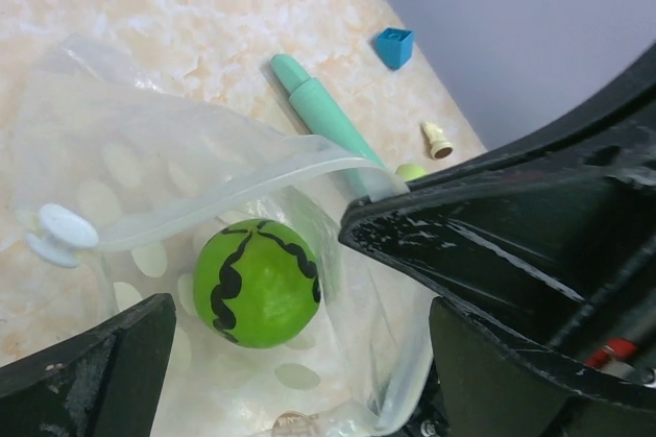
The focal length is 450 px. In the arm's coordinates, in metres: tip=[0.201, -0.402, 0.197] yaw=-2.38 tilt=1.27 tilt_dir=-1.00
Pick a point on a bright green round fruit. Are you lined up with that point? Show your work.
Bright green round fruit: pixel (256, 278)
Spot straight below the gripper: (156, 361)
Error right in the picture ≈ 0.027 m
Error up in the picture ≈ 0.037 m
Picture right, in the arm's axes = (cos(yaw), sin(yaw)) = (cos(-2.38), sin(-2.38)) = (-0.724, -0.690)
Picture up, in the arm's axes = (-sin(yaw), cos(yaw)) = (0.690, -0.724)
Move = error right × picture right + error up × picture up = 0.027 × (-0.724, -0.690) + 0.037 × (0.690, -0.724) = (0.006, -0.045) m
Goal = tip + move = (0.201, -0.402) + (0.006, -0.045) = (0.207, -0.447) m
Length of the move = √(0.006² + (-0.045)²) = 0.045 m
Lined up (within 0.02 m)? 0.045 ≥ 0.02, so no
